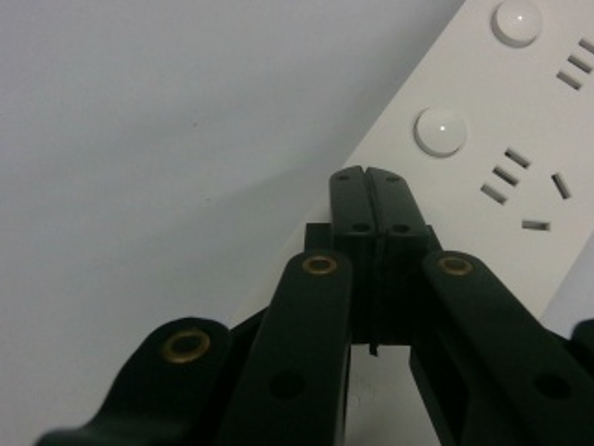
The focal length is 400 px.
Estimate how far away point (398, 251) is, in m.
0.08
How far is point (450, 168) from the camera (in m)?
0.12
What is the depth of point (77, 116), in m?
0.15
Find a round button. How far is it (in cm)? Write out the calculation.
Location: (440, 129)
Opposite edges: (414, 132), (464, 132)
Apparent size = 464 - 414 = 50 px
Physical size ~ 1.5 cm
Distance = focal length * physical size / apparent size = 400 * 1.5 / 50 = 12.0 cm
